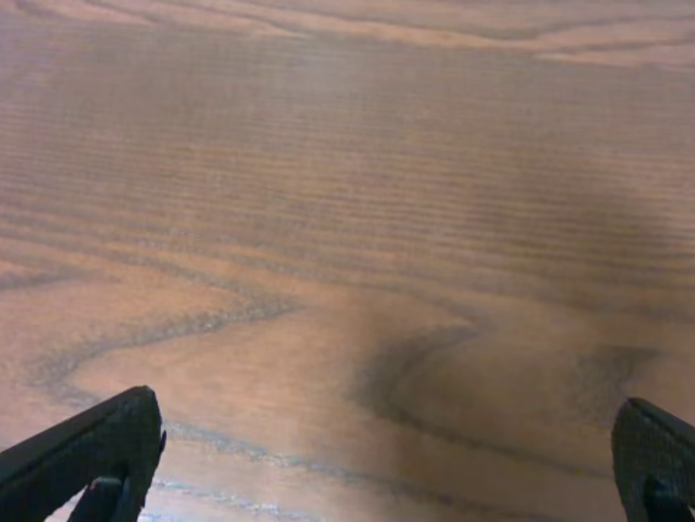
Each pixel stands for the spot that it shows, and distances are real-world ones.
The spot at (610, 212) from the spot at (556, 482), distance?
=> 13.3 cm
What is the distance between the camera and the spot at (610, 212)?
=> 22.9 cm
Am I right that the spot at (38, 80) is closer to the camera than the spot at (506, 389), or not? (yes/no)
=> No
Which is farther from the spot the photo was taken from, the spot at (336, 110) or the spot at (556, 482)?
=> The spot at (336, 110)
